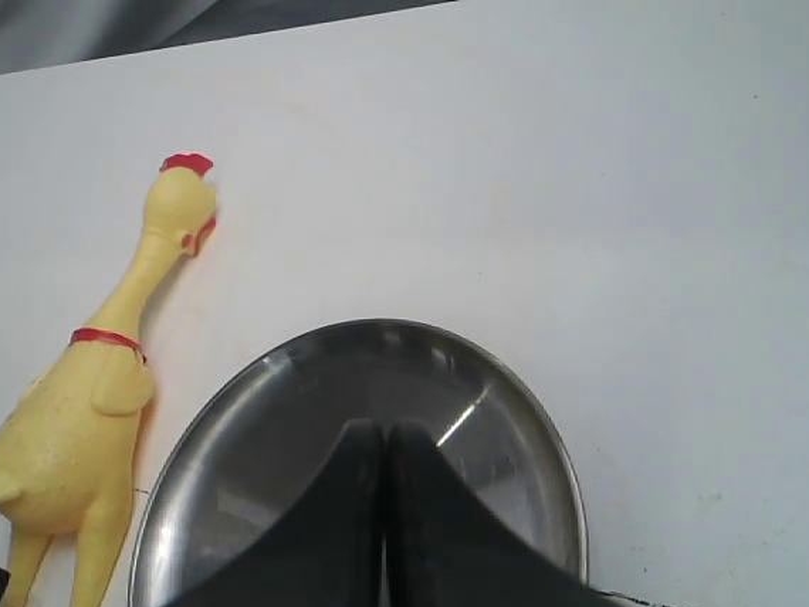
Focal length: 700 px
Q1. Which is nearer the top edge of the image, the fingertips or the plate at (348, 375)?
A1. the plate at (348, 375)

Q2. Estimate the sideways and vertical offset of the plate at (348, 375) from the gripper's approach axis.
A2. 1.4 cm to the left, 11.6 cm down

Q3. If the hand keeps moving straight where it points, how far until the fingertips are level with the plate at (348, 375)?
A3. 29.7 cm

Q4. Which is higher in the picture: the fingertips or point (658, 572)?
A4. the fingertips

